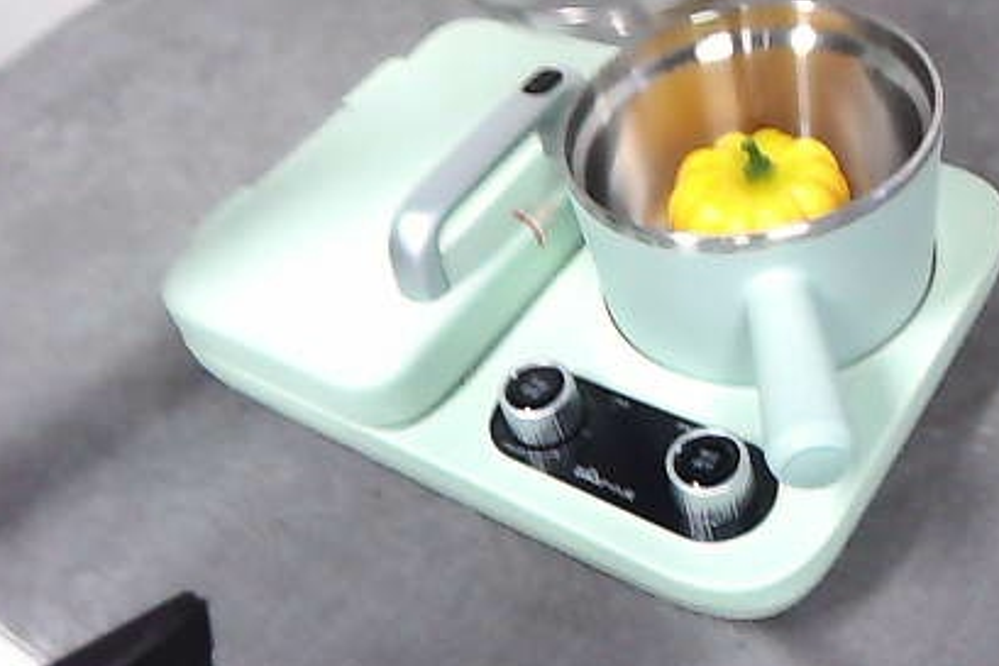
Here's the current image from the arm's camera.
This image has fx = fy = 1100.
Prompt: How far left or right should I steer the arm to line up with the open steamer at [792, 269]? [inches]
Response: For the fingers to line up with the open steamer at [792, 269], the hand should shift 2.7 inches to the right.

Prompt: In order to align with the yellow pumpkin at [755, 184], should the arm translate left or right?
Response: For alignment with the yellow pumpkin at [755, 184], the direction of travel is right.

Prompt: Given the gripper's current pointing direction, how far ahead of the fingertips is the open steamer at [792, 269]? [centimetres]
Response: The open steamer at [792, 269] lies ahead of the gripper tips, along the gripper axis, by 30.1 centimetres.

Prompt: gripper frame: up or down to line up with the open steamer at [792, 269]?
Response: In the gripper's own frame, the vertical direction toward the open steamer at [792, 269] is down.

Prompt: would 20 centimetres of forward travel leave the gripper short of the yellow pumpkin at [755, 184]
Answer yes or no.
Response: yes

